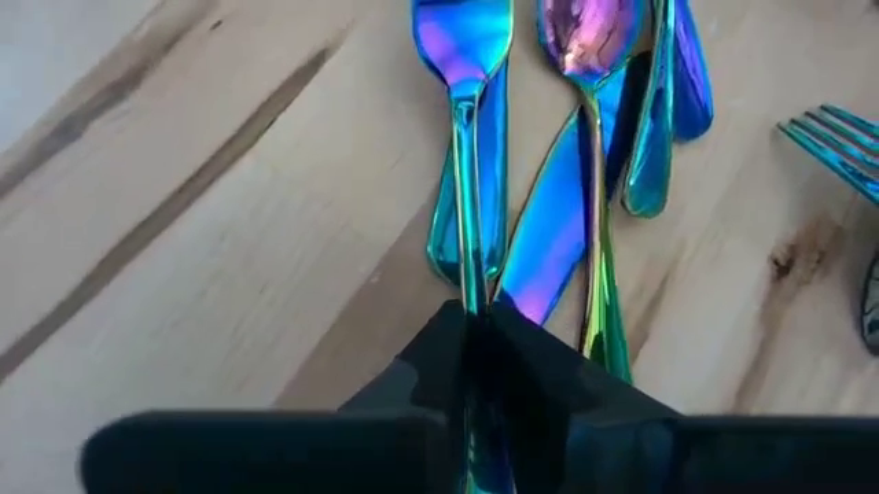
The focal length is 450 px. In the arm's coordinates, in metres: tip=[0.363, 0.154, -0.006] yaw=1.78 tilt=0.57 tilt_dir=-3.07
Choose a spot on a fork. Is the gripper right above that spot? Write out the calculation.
Fork: at (462, 83)
Going straight down, the gripper lands at: (476, 322)
Gap right in the image ≈ -0.007 m
Gap up in the image ≈ 0.055 m
Image right, in the arm's axes = (cos(yaw), sin(yaw)) = (cos(1.78), sin(1.78)) = (-0.208, 0.978)
Image up, in the arm's axes = (-sin(yaw), cos(yaw)) = (-0.978, -0.208)
Move = gap right × image right + gap up × image up = -0.007 × (-0.208, 0.978) + 0.055 × (-0.978, -0.208) = (-0.052, -0.018) m
Goal = tip + move = (0.363, 0.154) + (-0.052, -0.018) = (0.311, 0.136) m
Length of the move = √((-0.052)² + (-0.018)²) = 0.055 m
Lined up (within 0.02 m)? 0.055 ≥ 0.02, so no
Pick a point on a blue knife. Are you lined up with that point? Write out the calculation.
Blue knife: at (545, 235)
Going straight down, the gripper lands at: (476, 322)
Gap right in the image ≈ 0.016 m
Gap up in the image ≈ 0.021 m
Image right, in the arm's axes = (cos(yaw), sin(yaw)) = (cos(1.78), sin(1.78)) = (-0.208, 0.978)
Image up, in the arm's axes = (-sin(yaw), cos(yaw)) = (-0.978, -0.208)
Move = gap right × image right + gap up × image up = 0.016 × (-0.208, 0.978) + 0.021 × (-0.978, -0.208) = (-0.024, 0.011) m
Goal = tip + move = (0.363, 0.154) + (-0.024, 0.011) = (0.339, 0.165) m
Length of the move = √((-0.024)² + 0.011²) = 0.026 m
Lined up (within 0.02 m)? 0.026 ≥ 0.02, so no
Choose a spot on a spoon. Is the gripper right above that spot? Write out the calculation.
Spoon: at (591, 55)
Going straight down, the gripper lands at: (476, 322)
Gap right in the image ≈ 0.029 m
Gap up in the image ≈ 0.069 m
Image right, in the arm's axes = (cos(yaw), sin(yaw)) = (cos(1.78), sin(1.78)) = (-0.208, 0.978)
Image up, in the arm's axes = (-sin(yaw), cos(yaw)) = (-0.978, -0.208)
Move = gap right × image right + gap up × image up = 0.029 × (-0.208, 0.978) + 0.069 × (-0.978, -0.208) = (-0.074, 0.014) m
Goal = tip + move = (0.363, 0.154) + (-0.074, 0.014) = (0.289, 0.168) m
Length of the move = √((-0.074)² + 0.014²) = 0.075 m
Lined up (within 0.02 m)? 0.075 ≥ 0.02, so no
